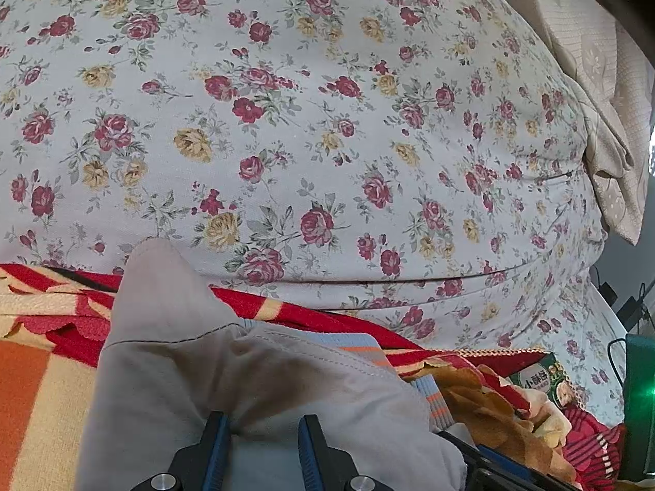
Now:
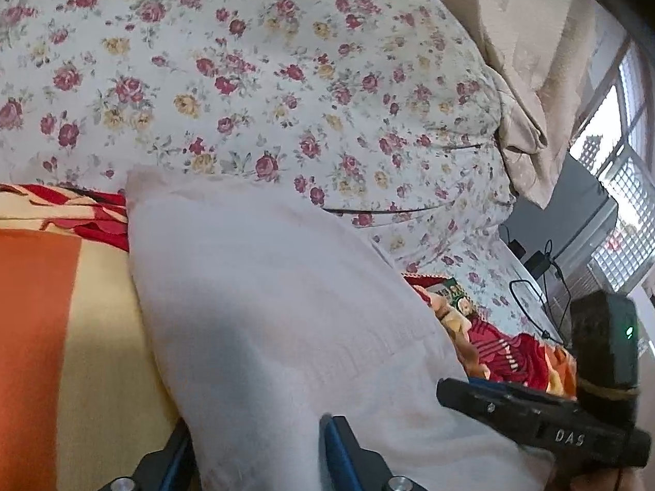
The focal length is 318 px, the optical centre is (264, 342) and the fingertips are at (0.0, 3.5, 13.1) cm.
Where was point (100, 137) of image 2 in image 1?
[81, 201]
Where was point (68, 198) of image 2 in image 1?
[52, 282]
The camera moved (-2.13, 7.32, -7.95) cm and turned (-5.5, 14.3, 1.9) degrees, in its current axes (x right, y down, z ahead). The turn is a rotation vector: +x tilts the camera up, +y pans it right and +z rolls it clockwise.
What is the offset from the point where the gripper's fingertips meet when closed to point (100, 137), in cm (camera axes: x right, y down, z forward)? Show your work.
In image 1: (81, 201)
Lens distortion: significant, but it mostly cancels in the depth
With the camera's turn undone = (81, 201) rotated by (5.5, -14.3, -1.9) degrees = (-68, 136)
Parallax in x = -68 - 100 = -168 px
Pixels from centre = -68 - 264 = -332 px
Depth = (focal length * move right - pixels from centre * move ahead) / parallax = (318 * (-2.13) - (-332) * (-7.95)) / (-168) = (-677.34 - 2639.4) / (-168) = -3316.74 / (-168) = 19.7 cm
Right of the camera ≈ -13.7 cm
Down from the camera ≈ -17.0 cm
From the fingertips = (right, down, depth) - fingertips = (-13.7, -17.0, 19.7) - (0.0, 3.5, 13.1) = (-13.7, -20.5, 6.6) cm
Is that point where the fingertips would close? no
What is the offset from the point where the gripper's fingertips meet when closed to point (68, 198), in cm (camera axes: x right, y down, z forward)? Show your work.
In image 1: (52, 282)
Lens distortion: significant, but it mostly cancels in the depth
With the camera's turn undone = (52, 282) rotated by (5.5, -14.3, -1.9) degrees = (-101, 241)
Parallax in x = -101 - 68 = -169 px
Pixels from centre = -101 - 264 = -365 px
Depth = (focal length * move right - pixels from centre * move ahead) / parallax = (318 * (-2.13) - (-365) * (-7.95)) / (-169) = (-677.34 - 2901.75) / (-169) = -3579.09 / (-169) = 21.2 cm
Right of the camera ≈ -16.7 cm
Down from the camera ≈ -12.2 cm
From the fingertips = (right, down, depth) - fingertips = (-16.7, -12.2, 21.2) - (0.0, 3.5, 13.1) = (-16.7, -15.7, 8.1) cm
Is that point where the fingertips would close? no
